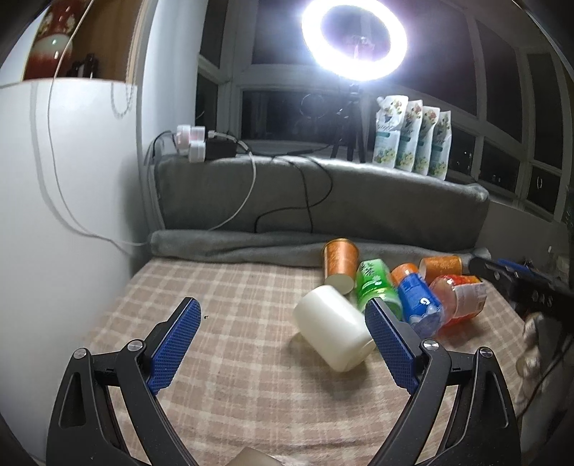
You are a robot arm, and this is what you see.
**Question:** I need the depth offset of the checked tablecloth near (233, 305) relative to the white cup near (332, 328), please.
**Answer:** That's about 0.108 m.

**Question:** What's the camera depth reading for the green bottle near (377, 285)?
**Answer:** 0.296 m.

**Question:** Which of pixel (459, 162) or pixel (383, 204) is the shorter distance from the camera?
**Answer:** Pixel (383, 204) is closer to the camera.

